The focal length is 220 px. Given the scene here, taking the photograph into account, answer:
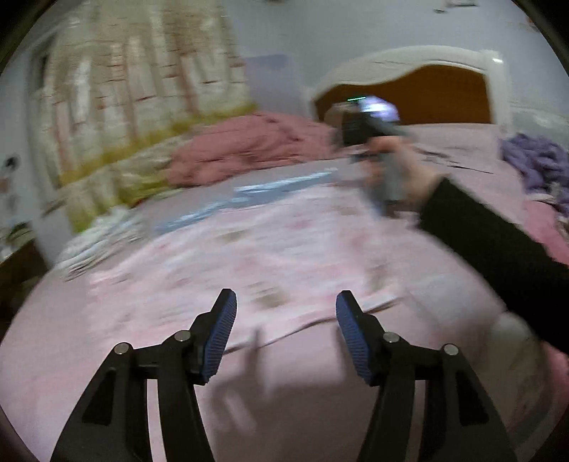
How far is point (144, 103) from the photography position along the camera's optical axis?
94.4 centimetres

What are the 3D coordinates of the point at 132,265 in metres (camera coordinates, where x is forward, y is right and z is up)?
(0.371, -0.313, -0.058)

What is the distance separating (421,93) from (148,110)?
4.922 feet

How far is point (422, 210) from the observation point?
0.788 feet

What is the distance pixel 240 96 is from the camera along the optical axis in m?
1.233

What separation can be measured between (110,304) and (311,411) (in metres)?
0.327

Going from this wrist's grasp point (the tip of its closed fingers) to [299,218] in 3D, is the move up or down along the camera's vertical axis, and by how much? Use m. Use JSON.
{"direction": "up", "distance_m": 0.065}

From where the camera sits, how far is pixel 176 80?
94.8cm

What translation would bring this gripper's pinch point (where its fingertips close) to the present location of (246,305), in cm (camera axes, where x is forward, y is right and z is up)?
(7.7, -3.7, -3.3)

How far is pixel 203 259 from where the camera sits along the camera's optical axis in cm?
29.6

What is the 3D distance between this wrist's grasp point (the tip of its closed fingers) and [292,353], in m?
0.062

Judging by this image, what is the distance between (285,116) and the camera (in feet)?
3.328

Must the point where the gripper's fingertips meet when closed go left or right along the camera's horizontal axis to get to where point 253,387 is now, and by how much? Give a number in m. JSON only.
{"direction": "left", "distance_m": 0.022}

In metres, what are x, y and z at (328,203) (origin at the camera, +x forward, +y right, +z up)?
(0.373, 0.078, 0.059)

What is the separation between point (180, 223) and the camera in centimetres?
53.9

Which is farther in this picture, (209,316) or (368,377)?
(209,316)

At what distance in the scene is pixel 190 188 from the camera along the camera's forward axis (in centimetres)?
102.3

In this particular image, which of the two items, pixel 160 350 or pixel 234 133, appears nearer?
pixel 160 350

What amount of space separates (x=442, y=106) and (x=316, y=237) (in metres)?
0.953

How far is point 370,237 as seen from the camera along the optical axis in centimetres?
26.2

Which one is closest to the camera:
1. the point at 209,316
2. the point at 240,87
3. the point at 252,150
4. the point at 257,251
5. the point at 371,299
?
the point at 209,316

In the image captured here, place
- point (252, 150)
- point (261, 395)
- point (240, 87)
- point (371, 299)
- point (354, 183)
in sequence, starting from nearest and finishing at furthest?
point (261, 395)
point (371, 299)
point (354, 183)
point (252, 150)
point (240, 87)

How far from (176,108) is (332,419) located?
4.774 feet

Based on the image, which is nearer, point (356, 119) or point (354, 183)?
point (356, 119)

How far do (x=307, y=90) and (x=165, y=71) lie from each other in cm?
104.2

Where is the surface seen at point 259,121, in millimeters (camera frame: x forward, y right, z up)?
(1031, -127, 610)

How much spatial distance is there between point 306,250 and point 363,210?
0.126m
